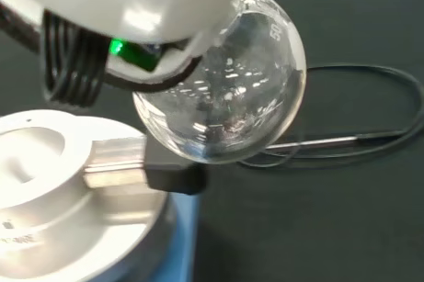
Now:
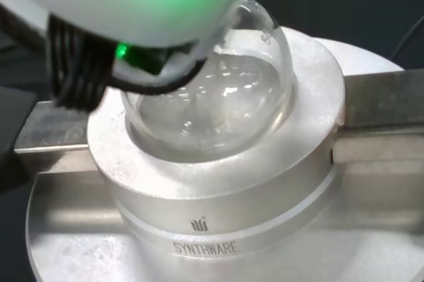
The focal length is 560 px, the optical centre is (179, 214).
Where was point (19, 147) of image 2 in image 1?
out of view
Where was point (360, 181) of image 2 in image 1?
[110, 198]
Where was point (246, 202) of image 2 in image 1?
[33, 209]
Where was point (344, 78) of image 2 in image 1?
[93, 141]
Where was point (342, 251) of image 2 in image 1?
[95, 236]
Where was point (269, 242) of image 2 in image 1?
[53, 234]
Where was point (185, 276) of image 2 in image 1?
[3, 258]
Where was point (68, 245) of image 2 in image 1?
out of view
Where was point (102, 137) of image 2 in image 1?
out of view
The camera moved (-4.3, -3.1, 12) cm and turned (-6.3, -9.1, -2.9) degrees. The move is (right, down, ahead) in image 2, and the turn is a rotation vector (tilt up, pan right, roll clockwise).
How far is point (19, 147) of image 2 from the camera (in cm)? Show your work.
In image 1: out of view, so can't triangulate
Estimated depth ~ 18.5 cm
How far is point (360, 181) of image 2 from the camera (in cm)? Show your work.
In image 1: (110, 198)
Lens distortion: small
Without the rotation = (110, 198) rotated by (6.3, 9.1, 2.9) degrees = (202, 135)
Parallax in x = 202 - 360 = -158 px
Pixels from centre = 202 - 179 = 23 px
Depth = (focal length * move right - pixels from centre * move ahead) / parallax = (560 * (-4.3) - 23 * 12) / (-158) = (-2408 - 276) / (-158) = -2684 / (-158) = 17.0 cm
